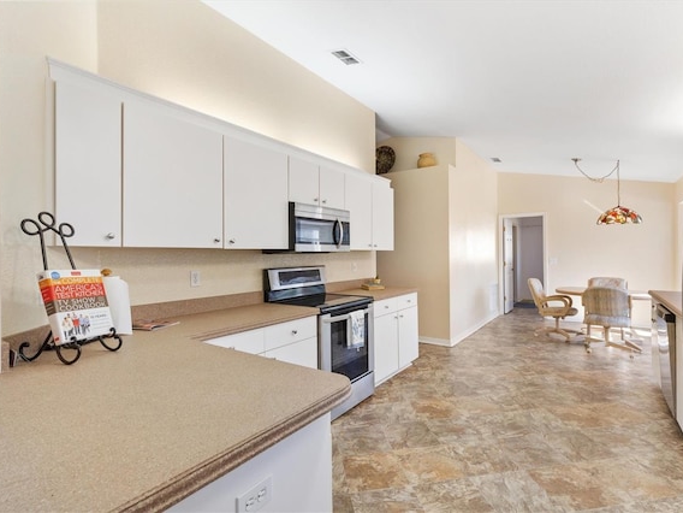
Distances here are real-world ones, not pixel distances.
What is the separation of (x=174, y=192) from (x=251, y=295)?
1.05 m

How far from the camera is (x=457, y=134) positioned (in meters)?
5.11

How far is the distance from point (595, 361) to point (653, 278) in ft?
11.4

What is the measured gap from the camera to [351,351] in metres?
3.05

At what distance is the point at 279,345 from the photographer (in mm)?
2369

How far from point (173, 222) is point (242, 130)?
2.73 feet

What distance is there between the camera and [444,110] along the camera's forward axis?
14.0ft

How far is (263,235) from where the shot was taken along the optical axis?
2695mm

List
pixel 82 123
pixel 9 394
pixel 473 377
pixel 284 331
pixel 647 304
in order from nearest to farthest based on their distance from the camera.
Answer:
1. pixel 9 394
2. pixel 82 123
3. pixel 284 331
4. pixel 473 377
5. pixel 647 304

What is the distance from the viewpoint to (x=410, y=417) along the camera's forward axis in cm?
292

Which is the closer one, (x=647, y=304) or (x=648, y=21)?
(x=648, y=21)

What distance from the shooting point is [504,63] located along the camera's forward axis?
3.13 m

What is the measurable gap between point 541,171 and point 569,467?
19.5 feet

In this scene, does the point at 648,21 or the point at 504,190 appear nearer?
the point at 648,21

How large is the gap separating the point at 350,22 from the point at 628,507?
3353 mm

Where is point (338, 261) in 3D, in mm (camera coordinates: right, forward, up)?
(-29, 3922, -56)

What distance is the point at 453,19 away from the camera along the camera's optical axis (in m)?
2.61

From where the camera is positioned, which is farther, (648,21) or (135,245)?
(648,21)

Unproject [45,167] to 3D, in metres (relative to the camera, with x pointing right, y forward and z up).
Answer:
(-1.26, 1.65, 0.38)

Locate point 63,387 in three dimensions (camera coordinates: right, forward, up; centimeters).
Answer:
(-78, 109, -37)

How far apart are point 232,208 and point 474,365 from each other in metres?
3.20

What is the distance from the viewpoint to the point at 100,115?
182cm

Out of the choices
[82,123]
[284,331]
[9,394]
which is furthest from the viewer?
[284,331]
